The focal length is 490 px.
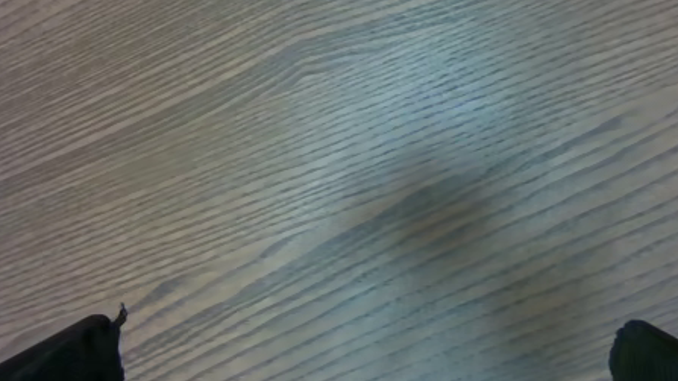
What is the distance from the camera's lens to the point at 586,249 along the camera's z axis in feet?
0.824

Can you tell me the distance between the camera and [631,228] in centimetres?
24.6

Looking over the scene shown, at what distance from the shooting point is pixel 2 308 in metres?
0.324

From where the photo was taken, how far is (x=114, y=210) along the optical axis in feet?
1.001

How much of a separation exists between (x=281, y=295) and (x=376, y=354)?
0.063 meters

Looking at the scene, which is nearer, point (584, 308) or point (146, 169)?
point (584, 308)

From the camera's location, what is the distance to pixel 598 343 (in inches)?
9.93

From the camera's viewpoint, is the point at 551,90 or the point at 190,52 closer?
the point at 551,90

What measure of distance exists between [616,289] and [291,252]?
0.576ft

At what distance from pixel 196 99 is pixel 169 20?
0.050 metres

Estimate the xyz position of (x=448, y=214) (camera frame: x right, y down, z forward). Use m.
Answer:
(0.060, 0.013, 0.265)

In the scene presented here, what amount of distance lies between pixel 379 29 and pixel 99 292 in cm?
22.7

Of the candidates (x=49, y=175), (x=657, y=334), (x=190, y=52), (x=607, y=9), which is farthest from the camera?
(x=49, y=175)

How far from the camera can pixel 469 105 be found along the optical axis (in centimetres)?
25.9

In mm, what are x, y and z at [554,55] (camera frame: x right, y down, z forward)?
(114, -72, 249)

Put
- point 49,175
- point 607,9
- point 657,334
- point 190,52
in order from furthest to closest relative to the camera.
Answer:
point 49,175 → point 190,52 → point 607,9 → point 657,334

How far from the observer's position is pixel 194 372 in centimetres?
30.0

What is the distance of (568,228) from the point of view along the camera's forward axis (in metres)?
0.252

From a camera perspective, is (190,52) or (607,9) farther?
(190,52)

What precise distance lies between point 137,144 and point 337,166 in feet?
0.399

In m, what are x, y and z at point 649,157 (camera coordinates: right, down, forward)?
(0.162, -0.017, 0.242)

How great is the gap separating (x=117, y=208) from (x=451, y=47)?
0.216m

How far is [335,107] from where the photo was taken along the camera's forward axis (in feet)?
0.900
